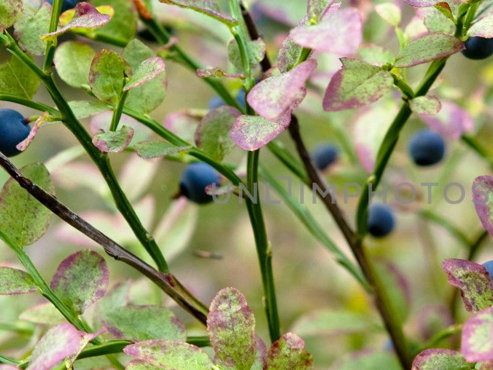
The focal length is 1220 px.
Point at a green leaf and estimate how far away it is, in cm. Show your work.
Pixel: (24, 207)
Opposite edges: (15, 243), (35, 162)
Span in pixels = sqrt((35 - 15)^2 + (243 - 162)^2) = 83 px
Actual span ≈ 1.3 cm
Distance from the camera = focal length * actual span / span in pixels = 1220 * 1.3 / 83 = 19.1 cm
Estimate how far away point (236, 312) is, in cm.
17.3
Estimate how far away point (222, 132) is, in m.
0.19
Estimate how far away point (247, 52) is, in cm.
18.1
